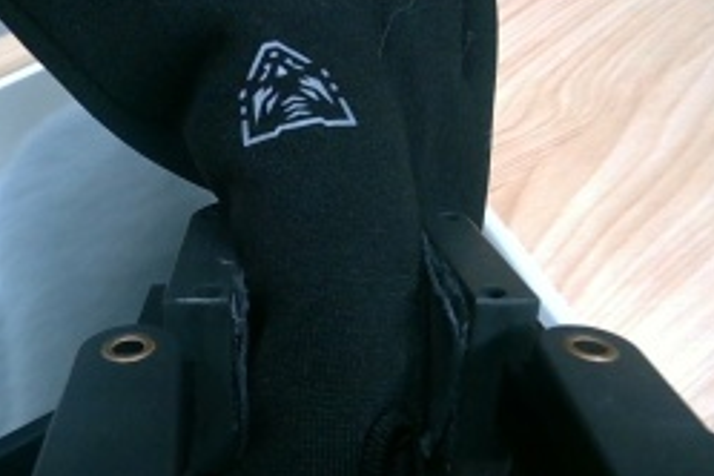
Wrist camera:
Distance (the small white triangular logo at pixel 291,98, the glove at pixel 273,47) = 10 millimeters
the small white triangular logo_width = 15 millimeters
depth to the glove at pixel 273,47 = 99 millimeters
